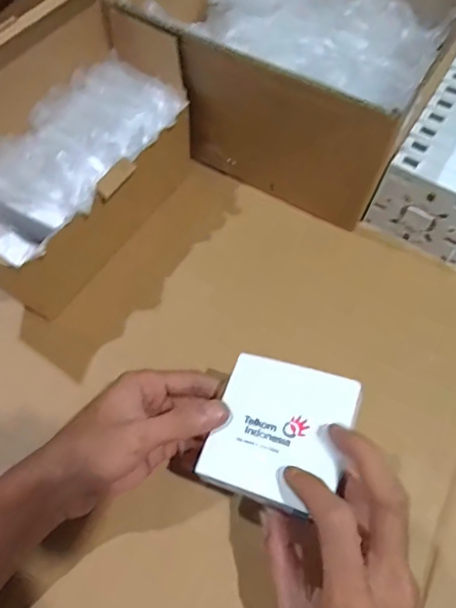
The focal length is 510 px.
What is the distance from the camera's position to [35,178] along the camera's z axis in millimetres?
401

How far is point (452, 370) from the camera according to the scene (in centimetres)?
44.6

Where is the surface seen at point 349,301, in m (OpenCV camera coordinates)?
(0.113, -0.004, 0.481)

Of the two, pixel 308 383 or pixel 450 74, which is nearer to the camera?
pixel 308 383

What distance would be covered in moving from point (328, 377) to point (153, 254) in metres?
0.22

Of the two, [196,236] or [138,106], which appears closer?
[138,106]

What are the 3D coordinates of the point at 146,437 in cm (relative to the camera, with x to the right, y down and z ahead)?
(-5.1, 8.3, 32.2)

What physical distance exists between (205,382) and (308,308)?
144mm

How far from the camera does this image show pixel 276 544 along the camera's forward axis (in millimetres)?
315

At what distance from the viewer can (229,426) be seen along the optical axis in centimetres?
33.7

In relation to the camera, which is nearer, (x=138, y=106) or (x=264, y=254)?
(x=138, y=106)

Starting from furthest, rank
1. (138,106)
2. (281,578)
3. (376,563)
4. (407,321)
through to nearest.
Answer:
(407,321), (138,106), (281,578), (376,563)

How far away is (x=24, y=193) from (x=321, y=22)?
0.38 meters

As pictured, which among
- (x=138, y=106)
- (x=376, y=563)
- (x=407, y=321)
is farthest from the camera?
(x=407, y=321)

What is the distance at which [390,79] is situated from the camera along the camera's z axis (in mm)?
532

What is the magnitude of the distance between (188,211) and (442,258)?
0.25 metres

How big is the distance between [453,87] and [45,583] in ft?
1.75

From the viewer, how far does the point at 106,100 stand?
421mm

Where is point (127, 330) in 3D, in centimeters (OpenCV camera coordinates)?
(-9.0, 2.3, 45.1)

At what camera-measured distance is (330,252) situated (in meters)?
0.49

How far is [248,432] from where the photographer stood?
33.2 cm

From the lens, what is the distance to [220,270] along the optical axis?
1.577ft

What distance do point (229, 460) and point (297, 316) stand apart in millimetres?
186
